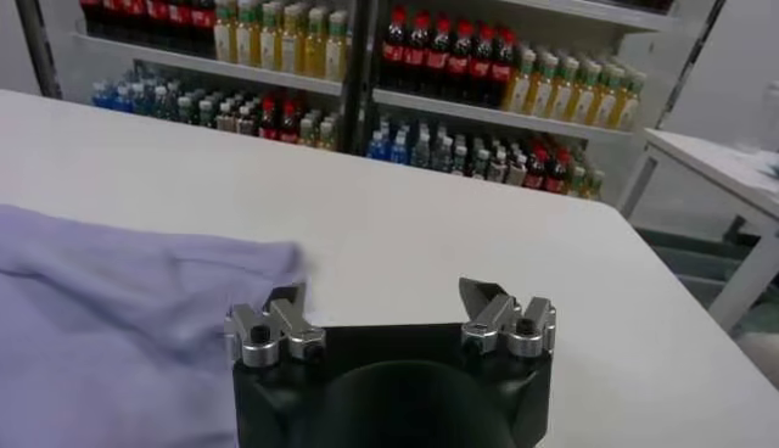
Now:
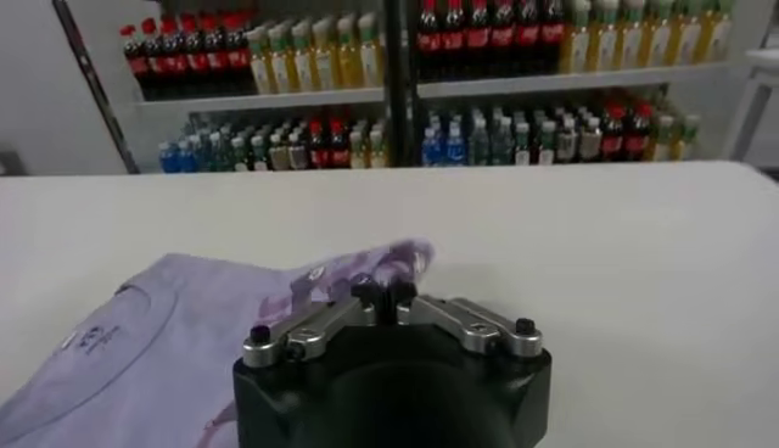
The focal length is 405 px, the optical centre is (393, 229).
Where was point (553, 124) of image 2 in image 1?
[487, 153]
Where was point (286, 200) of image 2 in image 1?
[235, 160]
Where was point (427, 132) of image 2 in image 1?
[376, 134]
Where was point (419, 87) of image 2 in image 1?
[375, 91]
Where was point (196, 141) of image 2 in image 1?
[138, 90]
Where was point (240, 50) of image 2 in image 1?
[205, 11]
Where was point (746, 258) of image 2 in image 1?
[593, 272]
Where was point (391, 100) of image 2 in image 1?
[347, 98]
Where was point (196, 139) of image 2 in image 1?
[139, 88]
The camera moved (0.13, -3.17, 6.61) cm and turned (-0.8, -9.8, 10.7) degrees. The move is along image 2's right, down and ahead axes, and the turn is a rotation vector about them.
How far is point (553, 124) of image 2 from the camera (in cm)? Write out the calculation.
In image 1: (487, 153)
Lens distortion: small
Corrected for the turn = (487, 153) rotated by (0.8, 9.8, -10.7) degrees = (546, 119)
Disparity in x = 546 - 553 = -7 px, too small to triangulate
Depth by eye ≈ 128.8 cm
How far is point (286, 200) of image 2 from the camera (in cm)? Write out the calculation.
In image 1: (235, 160)
Lens distortion: small
Corrected for the turn = (235, 160) rotated by (0.8, 9.8, -10.7) degrees = (300, 181)
Disparity in y = 181 - 200 = -19 px
Pixels from centre = 181 - 229 = -48 px
Depth = (focal length × move down - pixels from centre × move ahead) / disparity = (405 × (-3.17) - (-48) × 6.61) / (-19) = (-1283.85 - (-317.28)) / (-19) = -966.57 / (-19) = 50.9 cm
